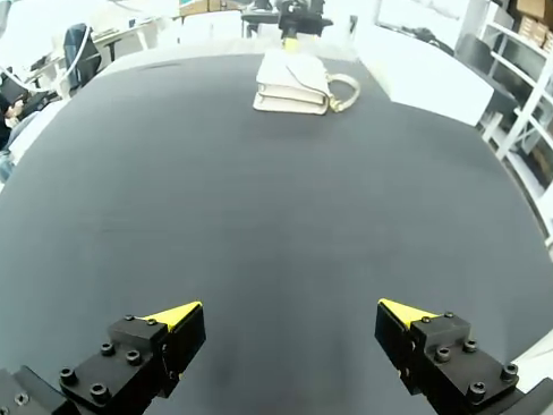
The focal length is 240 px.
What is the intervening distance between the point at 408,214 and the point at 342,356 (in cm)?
20.4

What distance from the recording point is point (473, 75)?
42.3cm

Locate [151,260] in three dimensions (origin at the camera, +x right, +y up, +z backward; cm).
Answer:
(-13.8, -5.6, -23.4)

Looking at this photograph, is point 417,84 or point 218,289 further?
point 417,84

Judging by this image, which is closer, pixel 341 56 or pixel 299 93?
pixel 299 93

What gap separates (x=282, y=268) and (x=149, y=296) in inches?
5.66

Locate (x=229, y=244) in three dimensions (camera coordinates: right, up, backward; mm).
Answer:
(-51, -39, -253)

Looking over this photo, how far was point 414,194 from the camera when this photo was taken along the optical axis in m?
0.314

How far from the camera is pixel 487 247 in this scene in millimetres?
262

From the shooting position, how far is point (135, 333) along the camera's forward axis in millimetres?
64

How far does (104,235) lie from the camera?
0.247m

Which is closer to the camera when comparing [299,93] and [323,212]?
[323,212]

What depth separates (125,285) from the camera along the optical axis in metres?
0.213

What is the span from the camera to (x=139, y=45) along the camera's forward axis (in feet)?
6.243

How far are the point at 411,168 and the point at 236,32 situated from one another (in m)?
2.325

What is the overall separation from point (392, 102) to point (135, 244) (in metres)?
0.593

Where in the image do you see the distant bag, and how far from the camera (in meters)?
(294, 83), 0.384 meters

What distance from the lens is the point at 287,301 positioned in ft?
0.717
